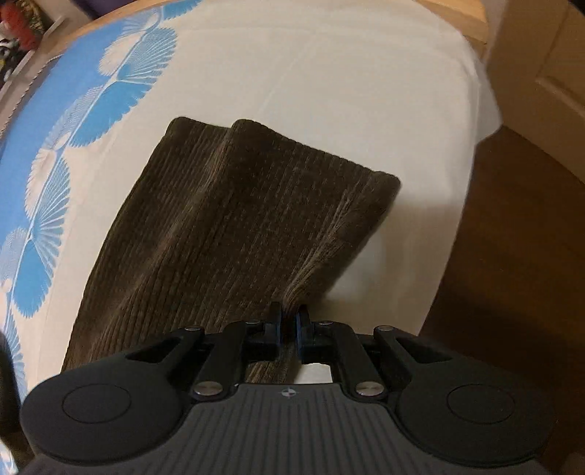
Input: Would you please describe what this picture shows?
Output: A black gripper is holding a dark brown piece of clothing over a table with a white and blue covering.
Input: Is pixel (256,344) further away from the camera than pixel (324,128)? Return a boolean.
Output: False
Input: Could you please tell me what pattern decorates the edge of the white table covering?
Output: Blue fan-like or leaf-like shapes
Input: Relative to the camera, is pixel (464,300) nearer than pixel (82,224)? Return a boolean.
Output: True
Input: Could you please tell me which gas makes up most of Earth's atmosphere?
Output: Nitrogen makes up most of Earth's atmosphere.
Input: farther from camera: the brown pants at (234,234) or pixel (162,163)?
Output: Pixel (162,163)
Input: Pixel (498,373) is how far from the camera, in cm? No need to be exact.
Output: 5 cm
